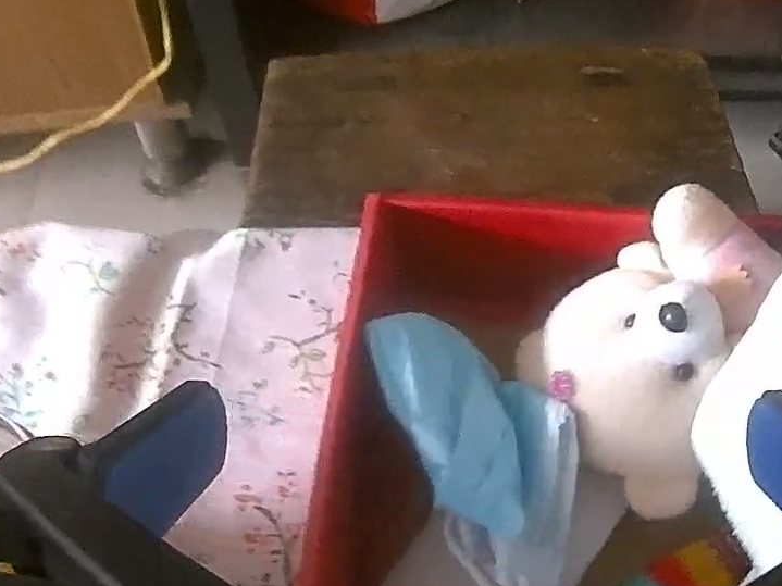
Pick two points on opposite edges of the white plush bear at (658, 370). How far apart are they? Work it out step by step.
True span ≈ 6.7 cm
Edges: (581, 449), (719, 310)
Span in pixels = sqrt((719 - 581)^2 + (449 - 310)^2) = 196 px
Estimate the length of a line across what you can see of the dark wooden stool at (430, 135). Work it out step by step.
True span ≈ 27.3 cm
Edges: (256, 141), (728, 126)
Span in pixels = sqrt((728 - 256)^2 + (141 - 126)^2) = 472 px
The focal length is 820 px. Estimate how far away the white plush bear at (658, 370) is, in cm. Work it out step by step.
Distance from the camera = focal length * true span / span in pixels = 820 * 6.7 / 196 = 28.0 cm
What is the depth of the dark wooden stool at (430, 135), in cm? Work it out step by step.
Distance from the camera = focal length * true span / span in pixels = 820 * 27.3 / 472 = 47.4 cm
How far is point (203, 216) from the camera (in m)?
0.737
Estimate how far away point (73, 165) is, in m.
0.761
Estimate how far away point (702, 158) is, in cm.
44.7
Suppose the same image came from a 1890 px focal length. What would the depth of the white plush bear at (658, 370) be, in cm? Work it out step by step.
Distance from the camera = focal length * true span / span in pixels = 1890 * 6.7 / 196 = 64.6 cm
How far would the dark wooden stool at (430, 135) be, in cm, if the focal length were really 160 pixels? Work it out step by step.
Distance from the camera = focal length * true span / span in pixels = 160 * 27.3 / 472 = 9.3 cm
